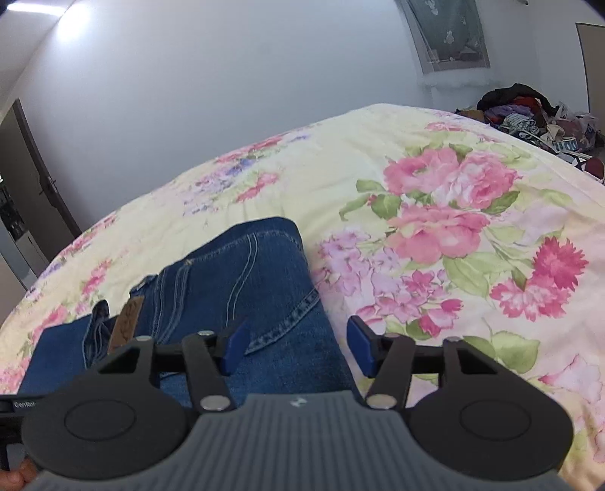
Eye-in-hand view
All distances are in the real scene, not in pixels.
How far is it from point <273, 65> over to point <262, 84>? Answer in a sentence.
=> The vector from point <273, 65> to point <262, 84> has a length of 17.1 cm.
Checking: how far is point <137, 314> from my camera right now? Answer in a sentence.
=> The z-distance from the camera to point <137, 314> is 26.3 cm.
Give me the depth of point <105, 157>. Answer in a sentence.
=> Point <105, 157> appears at a camera distance of 182.0 cm.
Is point <274, 202> or point <262, 84> the nearer one? Answer in a sentence.
=> Comparing point <274, 202> and point <262, 84>, the smaller distance from the camera belongs to point <274, 202>.
How far back from the lens is point <231, 260>? Answer in a sentence.
=> Point <231, 260> sits 26.1 cm from the camera.
